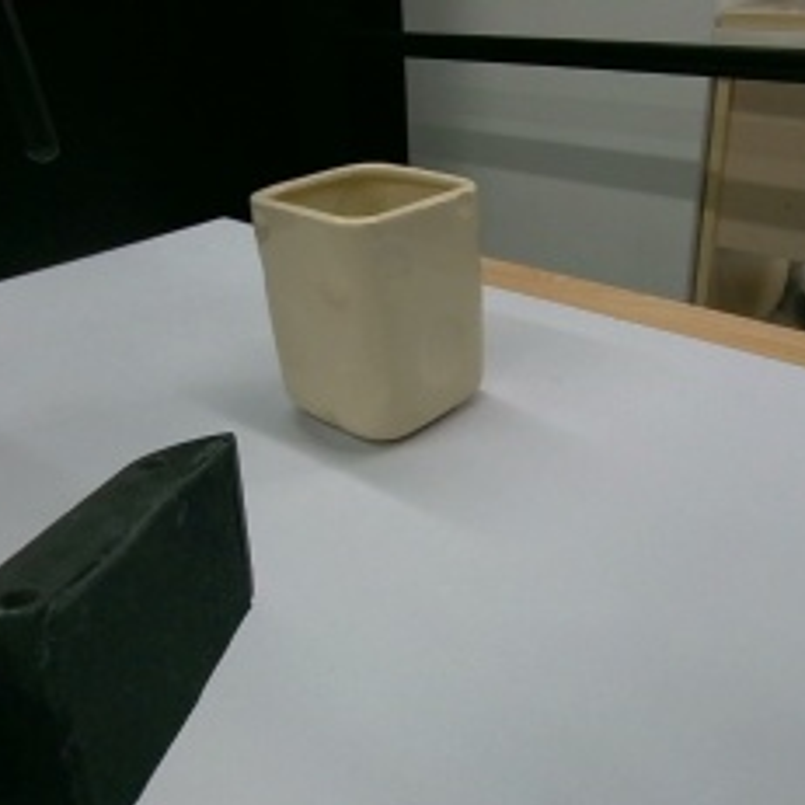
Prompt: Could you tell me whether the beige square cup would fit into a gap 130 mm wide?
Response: yes

